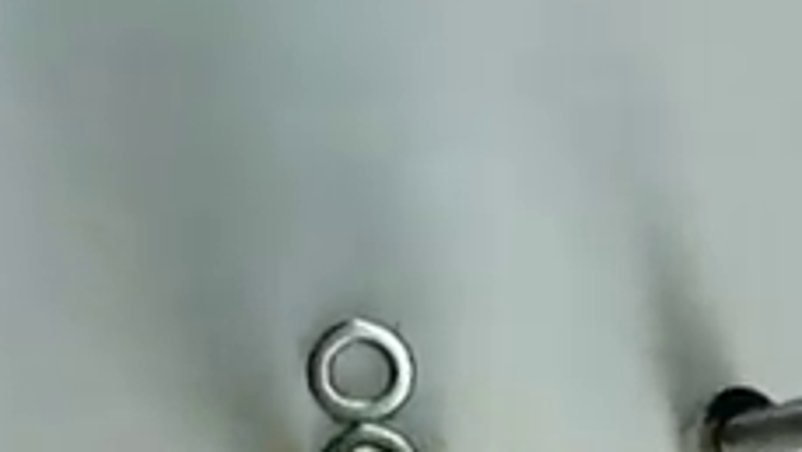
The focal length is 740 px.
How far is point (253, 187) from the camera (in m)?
0.147
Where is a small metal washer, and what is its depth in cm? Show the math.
Location: (355, 331)
Endpoints: (309, 371), (411, 371)
Span in the image = 411 - 309 = 102 px
Physical span: about 1.9 cm
Depth = focal length * physical span / span in the image = 740 * 1.9 / 102 = 13.8 cm
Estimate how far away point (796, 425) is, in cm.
9.2
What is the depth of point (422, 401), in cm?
13.0
